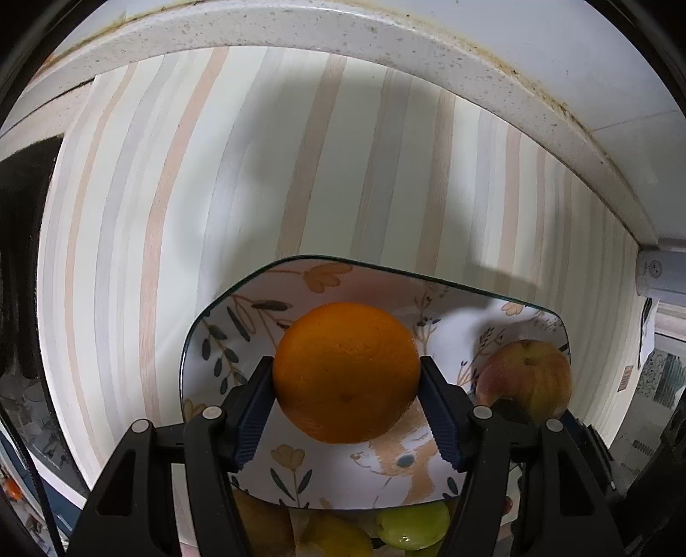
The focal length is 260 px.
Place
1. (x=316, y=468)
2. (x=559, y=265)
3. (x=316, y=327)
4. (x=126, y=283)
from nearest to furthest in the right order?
(x=316, y=327) < (x=126, y=283) < (x=316, y=468) < (x=559, y=265)

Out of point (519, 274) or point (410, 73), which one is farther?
point (519, 274)

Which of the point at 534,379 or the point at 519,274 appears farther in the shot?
the point at 519,274

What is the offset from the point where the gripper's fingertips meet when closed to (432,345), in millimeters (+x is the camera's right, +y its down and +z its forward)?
(52, -2, 18)

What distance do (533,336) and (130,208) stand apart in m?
0.283

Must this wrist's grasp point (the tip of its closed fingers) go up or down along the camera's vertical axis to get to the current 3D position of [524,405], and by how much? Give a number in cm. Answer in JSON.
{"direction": "down", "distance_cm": 2.5}

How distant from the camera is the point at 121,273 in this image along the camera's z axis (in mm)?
119

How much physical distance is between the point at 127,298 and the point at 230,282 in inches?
2.92

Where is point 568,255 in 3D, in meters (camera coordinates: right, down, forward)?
(0.204, -0.033, 0.173)

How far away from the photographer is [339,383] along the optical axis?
84 millimetres

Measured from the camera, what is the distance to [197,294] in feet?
0.427

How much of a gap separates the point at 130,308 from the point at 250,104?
0.473ft

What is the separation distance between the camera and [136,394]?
0.128 meters

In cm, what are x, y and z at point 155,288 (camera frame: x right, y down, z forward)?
(-11.0, -0.2, 12.5)

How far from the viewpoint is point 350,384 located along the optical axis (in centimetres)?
8.4

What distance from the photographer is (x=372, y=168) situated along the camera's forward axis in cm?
13.8

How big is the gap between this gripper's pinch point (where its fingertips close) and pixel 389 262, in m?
0.059

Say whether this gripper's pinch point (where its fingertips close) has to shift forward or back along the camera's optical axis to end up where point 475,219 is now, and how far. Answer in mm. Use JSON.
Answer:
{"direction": "forward", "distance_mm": 21}

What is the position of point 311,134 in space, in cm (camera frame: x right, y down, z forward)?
(-1.9, -8.9, 12.9)

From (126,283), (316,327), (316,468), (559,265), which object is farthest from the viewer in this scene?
(559,265)

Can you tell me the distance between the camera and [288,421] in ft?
0.458

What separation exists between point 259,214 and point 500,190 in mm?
160

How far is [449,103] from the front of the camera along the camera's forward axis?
0.455 feet

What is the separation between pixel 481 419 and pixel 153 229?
0.178 meters

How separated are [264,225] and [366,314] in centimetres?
7.7

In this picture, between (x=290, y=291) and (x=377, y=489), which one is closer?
(x=290, y=291)

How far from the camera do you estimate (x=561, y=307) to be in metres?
0.178
